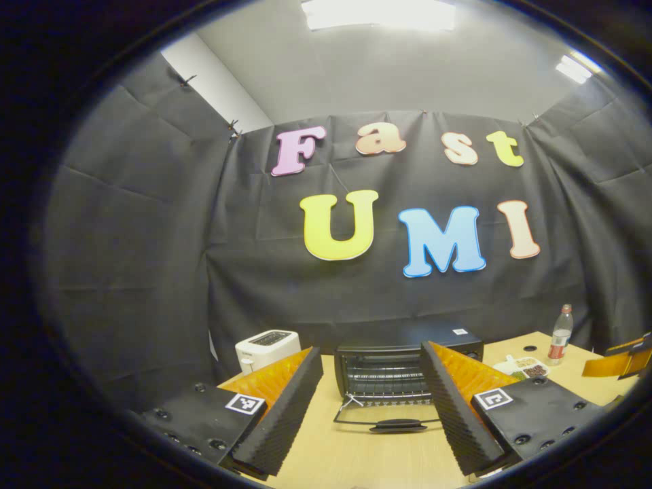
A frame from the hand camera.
[request] Which one is closer up, point [277, 254] or point [422, 267]?
[reply] point [422, 267]
[request] Which one is closer up, point [187, 308] or point [227, 149]?
[reply] point [187, 308]
[request] Which one is closer up, point [490, 291] or point [246, 231]?
[reply] point [490, 291]
[request] Checking: how far is point [213, 288] from my camera right now? In centimeters, please. A rough figure will do. Leave out the unit.
[reply] 96
[request] Distance, point [490, 291] to point [227, 149]? In centimeters, please. A rough figure will do. Leave out the unit.
[reply] 177
[request] Point [246, 231] from point [422, 267], distance? In centimeters, please. A rough figure will do. Leave out the unit.
[reply] 85
